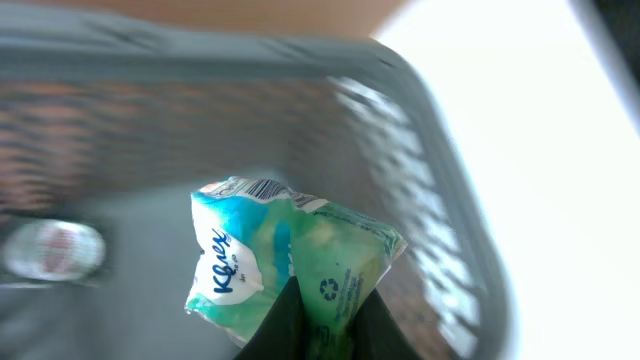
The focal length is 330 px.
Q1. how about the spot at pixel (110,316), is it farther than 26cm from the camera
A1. yes

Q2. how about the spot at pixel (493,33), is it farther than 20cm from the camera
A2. yes

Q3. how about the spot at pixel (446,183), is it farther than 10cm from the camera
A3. yes

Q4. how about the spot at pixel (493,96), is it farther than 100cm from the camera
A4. no

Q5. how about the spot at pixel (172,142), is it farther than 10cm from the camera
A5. yes

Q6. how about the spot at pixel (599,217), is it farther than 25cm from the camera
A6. yes

